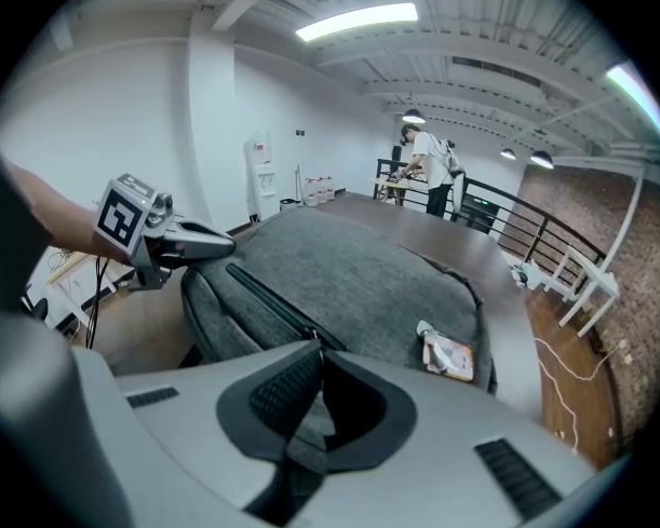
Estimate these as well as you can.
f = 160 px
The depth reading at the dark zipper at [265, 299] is 14.6 cm.
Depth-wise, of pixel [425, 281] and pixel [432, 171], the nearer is pixel [425, 281].
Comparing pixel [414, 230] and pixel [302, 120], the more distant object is pixel [302, 120].
